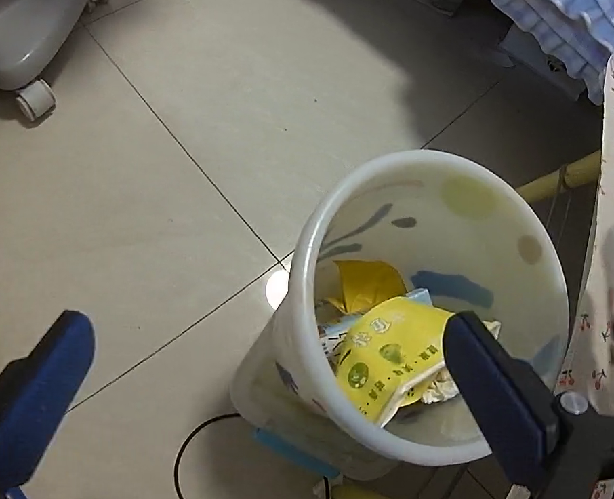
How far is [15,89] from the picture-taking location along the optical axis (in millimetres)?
491

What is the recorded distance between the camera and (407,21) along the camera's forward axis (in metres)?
0.780

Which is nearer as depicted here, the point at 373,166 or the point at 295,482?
the point at 373,166

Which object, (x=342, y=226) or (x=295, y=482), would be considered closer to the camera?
(x=342, y=226)

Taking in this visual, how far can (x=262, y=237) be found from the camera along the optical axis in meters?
0.545

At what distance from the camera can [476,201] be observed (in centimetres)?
27.3

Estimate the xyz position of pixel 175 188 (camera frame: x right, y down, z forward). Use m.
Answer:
(-0.180, -0.081, 0.546)

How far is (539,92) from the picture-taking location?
2.574 ft

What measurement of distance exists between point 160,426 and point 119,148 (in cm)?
38.7

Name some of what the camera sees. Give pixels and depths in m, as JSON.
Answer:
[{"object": "yellow packet", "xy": [387, 356], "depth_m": 0.260}]

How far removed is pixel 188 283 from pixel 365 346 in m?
0.295

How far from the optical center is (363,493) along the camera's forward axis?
39.3cm

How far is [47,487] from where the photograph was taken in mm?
373

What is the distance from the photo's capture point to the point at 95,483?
0.392 meters

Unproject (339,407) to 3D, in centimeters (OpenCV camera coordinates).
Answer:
(1.6, 7.5, 18.8)

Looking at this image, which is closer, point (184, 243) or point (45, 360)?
point (45, 360)

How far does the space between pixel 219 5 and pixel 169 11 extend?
0.324 feet

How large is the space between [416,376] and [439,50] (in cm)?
74.0
